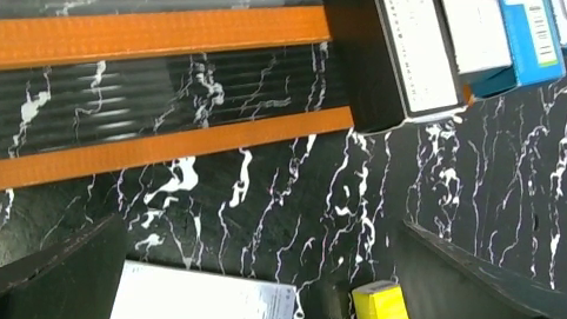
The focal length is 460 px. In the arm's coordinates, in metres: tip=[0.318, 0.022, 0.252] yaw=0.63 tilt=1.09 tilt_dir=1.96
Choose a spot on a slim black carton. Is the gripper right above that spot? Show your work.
Slim black carton: pixel (387, 22)
Where the gripper would land: (138, 240)
Error right in the picture ≈ 0.089 m
Error up in the picture ≈ 0.112 m
Picture right, in the arm's axes = (cos(yaw), sin(yaw)) = (cos(0.63), sin(0.63)) = (0.808, 0.589)
Picture up, in the arm's axes = (-sin(yaw), cos(yaw)) = (-0.589, 0.808)
Move = error right × picture right + error up × picture up = 0.089 × (0.808, 0.589) + 0.112 × (-0.589, 0.808) = (0.006, 0.143) m
Goal = tip + move = (0.318, 0.022) + (0.006, 0.143) = (0.324, 0.165) m
Length of the move = √(0.006² + 0.143²) = 0.143 m
Lined up (within 0.02 m)? 0.143 ≥ 0.02, so no
